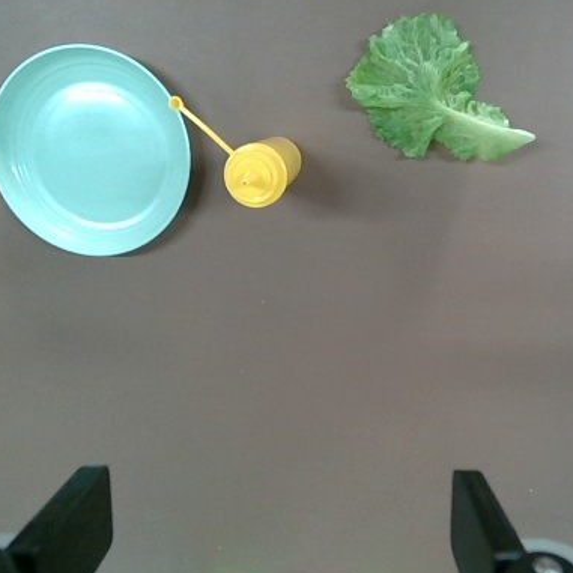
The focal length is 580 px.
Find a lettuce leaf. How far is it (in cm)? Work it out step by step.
Pixel: (417, 77)
Endpoints: (382, 31), (472, 159)
Apparent size = √((472 - 382)² + (159 - 31)²) = 156 px
Actual size ≈ 14.3 cm
Distance from the camera = focal length × actual size / apparent size = 580 × 14.3 / 156 = 53.2 cm
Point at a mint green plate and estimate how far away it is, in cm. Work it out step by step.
Pixel: (89, 157)
Endpoints: (88, 45), (88, 254)
Apparent size = 254 - 45 = 209 px
Actual size ≈ 19.8 cm
Distance from the camera = focal length × actual size / apparent size = 580 × 19.8 / 209 = 54.9 cm
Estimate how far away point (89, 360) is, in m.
0.635
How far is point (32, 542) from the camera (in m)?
0.114
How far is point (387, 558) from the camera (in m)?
0.676
